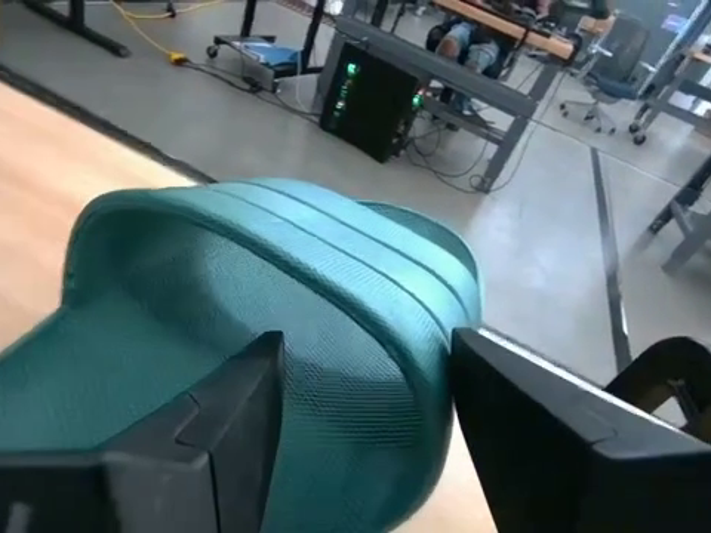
I'd like to know which is nearer the camera: the surface at (197,128) or the surface at (679,256).
(1) the surface at (679,256) (2) the surface at (197,128)
(2) the surface at (197,128)
Distance of the surface at (353,433) relative to the surface at (679,256)?
(1) 1.53m (2) 3.24m
(2) 3.24m
Pick the farther one: the surface at (353,433) or the surface at (571,39).
(1) the surface at (353,433) (2) the surface at (571,39)
(2) the surface at (571,39)
Judging from the image, how far is the surface at (548,62) from the surface at (571,39)?
(1) 0.19m (2) 0.11m (3) 0.07m
(1) 0.19m
